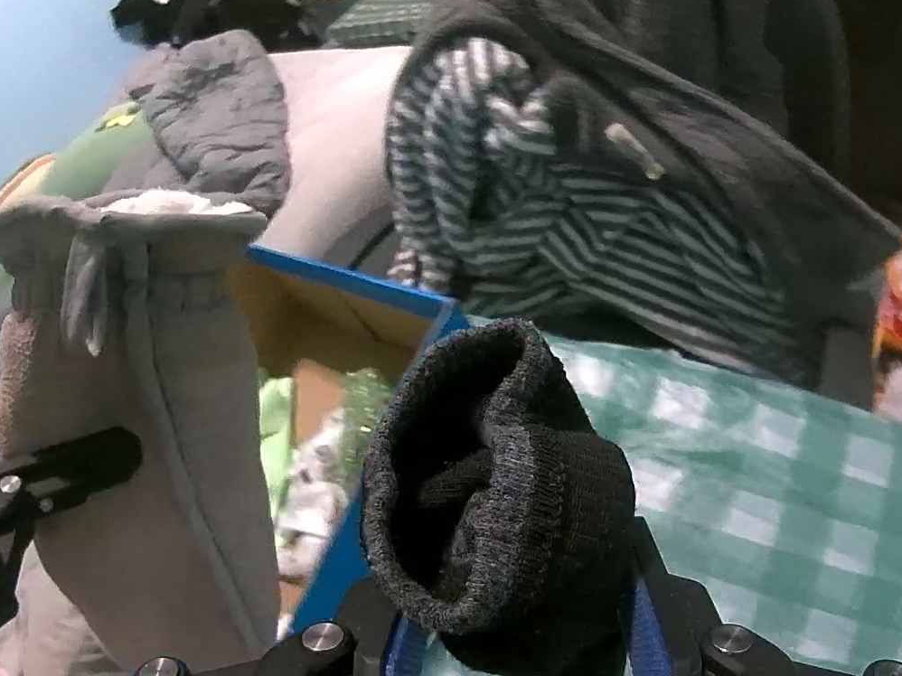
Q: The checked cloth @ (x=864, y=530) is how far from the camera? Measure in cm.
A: The camera is 31.0cm from the checked cloth @ (x=864, y=530).
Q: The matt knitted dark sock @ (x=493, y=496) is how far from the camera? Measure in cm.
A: The camera is 8.3cm from the matt knitted dark sock @ (x=493, y=496).
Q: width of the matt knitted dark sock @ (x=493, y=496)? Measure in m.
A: 0.049m or so.
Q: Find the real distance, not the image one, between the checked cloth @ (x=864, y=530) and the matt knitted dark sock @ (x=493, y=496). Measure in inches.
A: 13.0in
